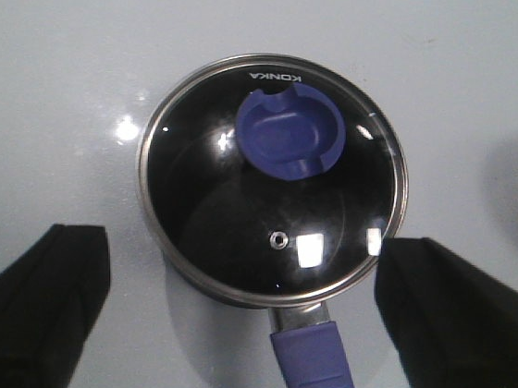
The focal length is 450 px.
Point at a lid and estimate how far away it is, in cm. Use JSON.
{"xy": [263, 132], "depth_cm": 25.4}
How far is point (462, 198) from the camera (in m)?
0.399
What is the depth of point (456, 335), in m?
0.078
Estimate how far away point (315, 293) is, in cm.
26.4
